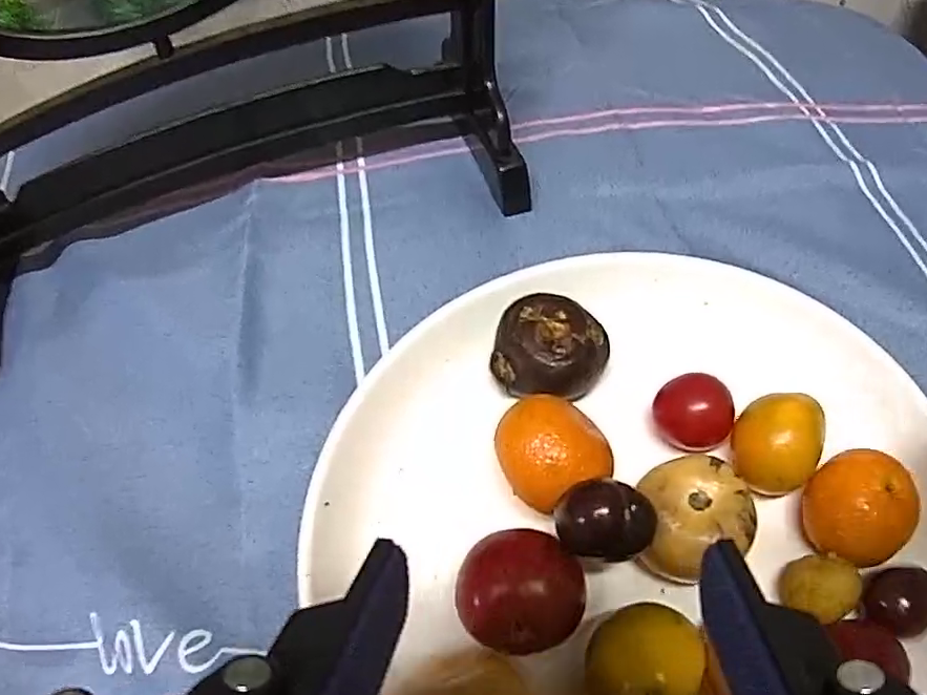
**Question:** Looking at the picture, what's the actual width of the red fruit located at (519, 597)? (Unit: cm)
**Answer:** approx. 4.0 centimetres

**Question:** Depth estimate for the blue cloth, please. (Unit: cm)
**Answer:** approx. 22.6 centimetres

